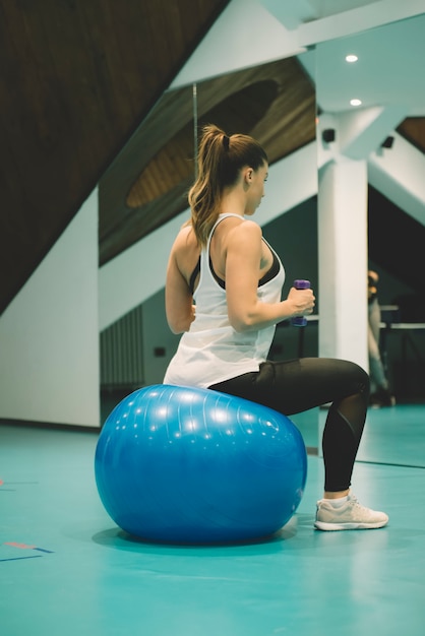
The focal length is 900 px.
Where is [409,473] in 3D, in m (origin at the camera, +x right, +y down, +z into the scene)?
(1.08, 0.86, 4.96)

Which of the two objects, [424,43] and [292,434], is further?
[424,43]

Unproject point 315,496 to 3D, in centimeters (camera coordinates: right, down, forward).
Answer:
(48, 83, 420)

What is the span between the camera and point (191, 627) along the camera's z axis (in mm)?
2232

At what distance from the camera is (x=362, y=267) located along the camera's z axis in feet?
19.9

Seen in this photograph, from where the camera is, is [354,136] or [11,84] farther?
[11,84]

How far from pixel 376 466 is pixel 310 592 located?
2.83 metres

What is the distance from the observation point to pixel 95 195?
7383 millimetres

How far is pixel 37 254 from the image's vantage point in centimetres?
789

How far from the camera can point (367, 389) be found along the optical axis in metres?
3.43

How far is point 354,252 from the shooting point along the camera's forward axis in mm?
6023

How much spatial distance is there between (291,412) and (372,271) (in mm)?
3251

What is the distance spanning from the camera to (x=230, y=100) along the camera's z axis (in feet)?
21.2

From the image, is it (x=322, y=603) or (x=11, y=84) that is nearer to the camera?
(x=322, y=603)

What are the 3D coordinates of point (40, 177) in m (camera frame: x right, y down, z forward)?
(-1.45, -1.19, 7.61)

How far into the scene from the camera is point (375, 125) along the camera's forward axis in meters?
5.49

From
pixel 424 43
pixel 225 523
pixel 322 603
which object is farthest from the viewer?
pixel 424 43

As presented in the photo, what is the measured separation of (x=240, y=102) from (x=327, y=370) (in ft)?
11.6

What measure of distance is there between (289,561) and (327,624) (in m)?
0.69

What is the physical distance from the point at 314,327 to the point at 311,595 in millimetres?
3611

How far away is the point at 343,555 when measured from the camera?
3012 mm

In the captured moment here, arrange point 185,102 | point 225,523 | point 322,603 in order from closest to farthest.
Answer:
point 322,603
point 225,523
point 185,102

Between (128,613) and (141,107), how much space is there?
210 inches
